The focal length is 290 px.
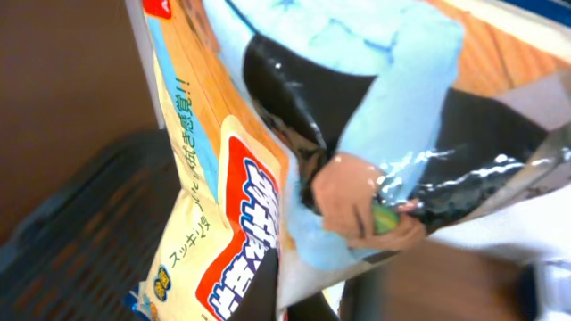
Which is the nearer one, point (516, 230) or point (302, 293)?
point (302, 293)

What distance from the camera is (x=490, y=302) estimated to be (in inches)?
19.85

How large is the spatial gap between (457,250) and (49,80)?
79.6 cm

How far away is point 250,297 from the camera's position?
6.5cm

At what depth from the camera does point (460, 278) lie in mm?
529

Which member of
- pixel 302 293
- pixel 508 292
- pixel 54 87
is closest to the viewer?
pixel 302 293

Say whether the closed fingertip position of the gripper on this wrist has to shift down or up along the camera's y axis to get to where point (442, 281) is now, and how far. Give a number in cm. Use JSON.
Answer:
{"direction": "down", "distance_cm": 18.5}

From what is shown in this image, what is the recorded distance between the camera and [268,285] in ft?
0.230

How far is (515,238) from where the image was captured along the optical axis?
0.575 metres

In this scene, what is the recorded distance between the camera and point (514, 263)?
0.560 m

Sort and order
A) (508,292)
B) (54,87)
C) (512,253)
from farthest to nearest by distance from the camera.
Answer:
(512,253)
(508,292)
(54,87)

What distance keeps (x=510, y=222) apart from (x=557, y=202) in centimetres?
8.6

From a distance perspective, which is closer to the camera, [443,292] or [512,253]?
[443,292]

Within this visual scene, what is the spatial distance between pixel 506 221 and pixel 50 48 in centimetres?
88.2

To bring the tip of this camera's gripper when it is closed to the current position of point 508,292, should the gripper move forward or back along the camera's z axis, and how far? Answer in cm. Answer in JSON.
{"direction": "forward", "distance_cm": 42.4}

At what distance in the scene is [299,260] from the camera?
7.1 centimetres

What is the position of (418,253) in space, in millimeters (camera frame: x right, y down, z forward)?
(254, 178, 554)

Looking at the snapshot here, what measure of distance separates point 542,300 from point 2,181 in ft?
2.931

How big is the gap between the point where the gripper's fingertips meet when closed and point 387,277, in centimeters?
49.0

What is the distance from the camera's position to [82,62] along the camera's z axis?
0.502 meters

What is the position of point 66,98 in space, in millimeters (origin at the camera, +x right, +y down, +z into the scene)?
(-370, -105, 481)

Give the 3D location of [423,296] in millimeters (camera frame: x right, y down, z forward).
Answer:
(237, 235, 498)

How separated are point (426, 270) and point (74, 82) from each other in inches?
27.90

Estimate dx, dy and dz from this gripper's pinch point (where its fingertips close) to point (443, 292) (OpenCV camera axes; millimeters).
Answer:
(279, 198, 413)

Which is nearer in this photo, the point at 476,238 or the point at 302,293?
the point at 302,293

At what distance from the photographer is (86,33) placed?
1.662 ft

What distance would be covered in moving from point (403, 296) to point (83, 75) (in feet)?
2.219
